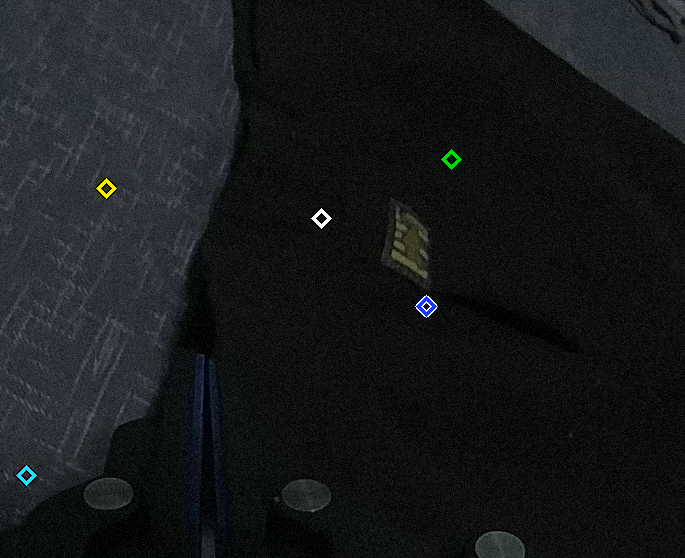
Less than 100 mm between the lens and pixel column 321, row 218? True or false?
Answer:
false
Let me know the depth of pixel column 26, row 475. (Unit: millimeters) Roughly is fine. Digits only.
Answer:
161
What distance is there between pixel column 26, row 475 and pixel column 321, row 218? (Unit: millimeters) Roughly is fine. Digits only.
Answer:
145
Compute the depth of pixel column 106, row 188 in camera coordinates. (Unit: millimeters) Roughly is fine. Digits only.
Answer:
210
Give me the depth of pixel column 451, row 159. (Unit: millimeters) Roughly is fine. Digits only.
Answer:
295
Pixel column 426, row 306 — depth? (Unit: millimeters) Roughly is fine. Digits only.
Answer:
251
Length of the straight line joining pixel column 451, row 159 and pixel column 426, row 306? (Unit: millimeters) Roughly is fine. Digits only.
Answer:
82
